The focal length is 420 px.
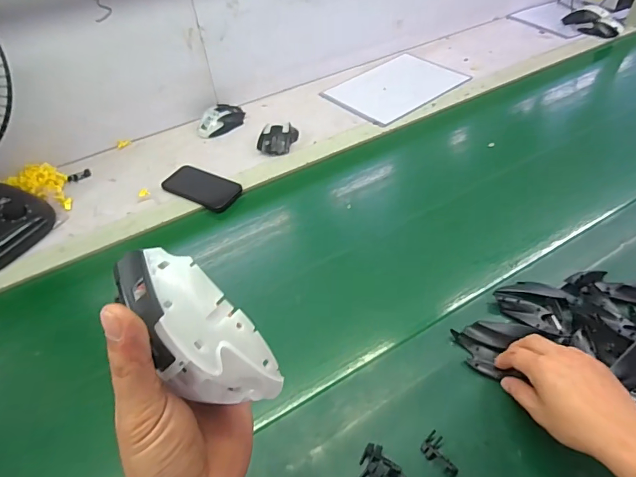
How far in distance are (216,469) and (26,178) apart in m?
0.768

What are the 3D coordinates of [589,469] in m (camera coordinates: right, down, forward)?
(0.289, 0.246, 0.443)

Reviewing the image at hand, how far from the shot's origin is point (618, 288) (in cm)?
58.0

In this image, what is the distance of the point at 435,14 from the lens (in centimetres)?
108.1

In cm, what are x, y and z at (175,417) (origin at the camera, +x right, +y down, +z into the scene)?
(-7.8, 9.7, 22.6)

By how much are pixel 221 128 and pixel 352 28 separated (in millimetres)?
409

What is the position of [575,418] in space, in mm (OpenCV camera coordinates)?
(245, 171, 396)

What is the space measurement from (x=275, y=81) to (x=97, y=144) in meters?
0.422

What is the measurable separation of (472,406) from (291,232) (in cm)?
38.3

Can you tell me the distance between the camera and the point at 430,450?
460 millimetres

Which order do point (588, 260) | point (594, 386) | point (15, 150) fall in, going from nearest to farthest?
1. point (594, 386)
2. point (588, 260)
3. point (15, 150)

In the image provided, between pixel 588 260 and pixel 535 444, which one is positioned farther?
pixel 588 260

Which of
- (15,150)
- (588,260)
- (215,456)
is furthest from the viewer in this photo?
(15,150)

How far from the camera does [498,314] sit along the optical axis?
566 mm

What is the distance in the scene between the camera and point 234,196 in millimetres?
763

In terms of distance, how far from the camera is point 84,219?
738mm

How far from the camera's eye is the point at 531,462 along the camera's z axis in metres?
0.456

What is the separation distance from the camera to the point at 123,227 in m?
0.706

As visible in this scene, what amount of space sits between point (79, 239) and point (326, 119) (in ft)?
1.755

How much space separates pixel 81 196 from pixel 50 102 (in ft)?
0.578

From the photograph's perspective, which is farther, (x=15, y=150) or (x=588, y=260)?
(x=15, y=150)

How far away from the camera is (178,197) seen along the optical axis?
2.529 ft

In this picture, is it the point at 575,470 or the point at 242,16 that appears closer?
the point at 575,470
